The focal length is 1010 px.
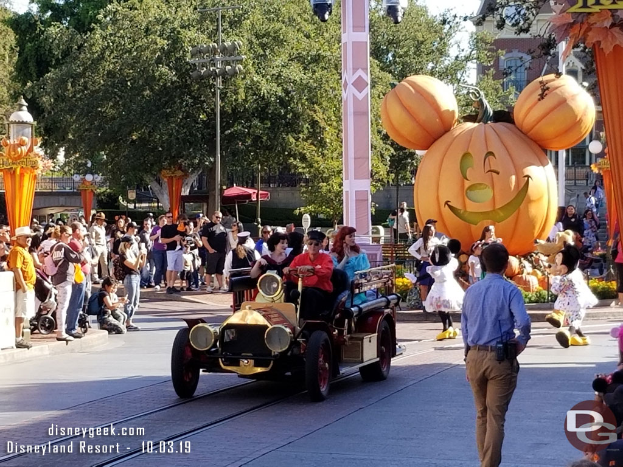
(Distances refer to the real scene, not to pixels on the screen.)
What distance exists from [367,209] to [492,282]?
1143cm

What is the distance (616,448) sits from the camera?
195 inches

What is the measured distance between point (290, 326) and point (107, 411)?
1984 mm

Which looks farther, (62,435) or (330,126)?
(330,126)

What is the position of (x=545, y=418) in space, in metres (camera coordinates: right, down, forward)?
(2.08, 1.64, 8.93)

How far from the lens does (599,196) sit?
32.1 meters

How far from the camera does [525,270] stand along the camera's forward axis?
19.6 metres

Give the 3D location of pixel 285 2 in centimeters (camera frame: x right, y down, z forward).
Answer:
(-99, -863, 3756)

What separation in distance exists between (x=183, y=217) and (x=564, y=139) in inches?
363

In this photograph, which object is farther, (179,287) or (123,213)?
(123,213)

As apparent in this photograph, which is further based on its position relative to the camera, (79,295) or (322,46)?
(322,46)

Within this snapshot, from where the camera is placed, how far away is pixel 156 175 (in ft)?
128

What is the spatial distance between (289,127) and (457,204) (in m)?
15.3

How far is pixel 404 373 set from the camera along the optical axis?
38.8ft

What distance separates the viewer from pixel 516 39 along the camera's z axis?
5434 cm

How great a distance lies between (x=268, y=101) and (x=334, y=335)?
24.4 metres

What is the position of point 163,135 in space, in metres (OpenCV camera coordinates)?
(-4.93, -3.28, 33.59)

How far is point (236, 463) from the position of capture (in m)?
7.36

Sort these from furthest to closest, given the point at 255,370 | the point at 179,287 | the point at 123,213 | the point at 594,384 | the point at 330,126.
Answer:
the point at 123,213 → the point at 330,126 → the point at 179,287 → the point at 255,370 → the point at 594,384

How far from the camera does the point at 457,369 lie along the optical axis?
11891 mm

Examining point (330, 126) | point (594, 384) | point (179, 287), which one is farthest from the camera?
point (330, 126)

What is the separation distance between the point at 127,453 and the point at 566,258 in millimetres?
7661

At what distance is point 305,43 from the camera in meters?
35.9
